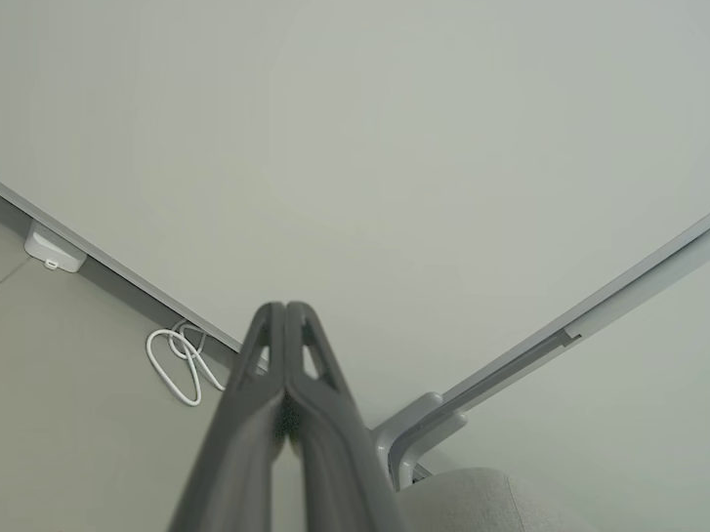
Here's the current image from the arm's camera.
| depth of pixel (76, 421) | 61.0 cm |
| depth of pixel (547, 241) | 80.6 cm |
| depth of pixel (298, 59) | 64.0 cm |
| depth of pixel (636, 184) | 76.6 cm |
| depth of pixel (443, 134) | 70.6 cm |
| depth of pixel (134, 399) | 70.7 cm |
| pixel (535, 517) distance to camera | 63.5 cm |
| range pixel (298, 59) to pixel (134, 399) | 56.0 cm |
